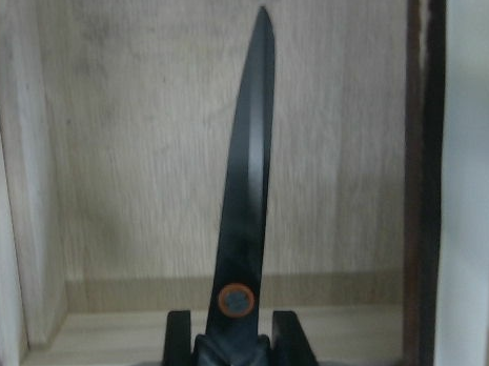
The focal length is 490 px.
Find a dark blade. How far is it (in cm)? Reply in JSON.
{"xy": [233, 330], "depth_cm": 14.4}
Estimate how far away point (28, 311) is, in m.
0.244
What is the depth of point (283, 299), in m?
0.278
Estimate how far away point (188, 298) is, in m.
0.279
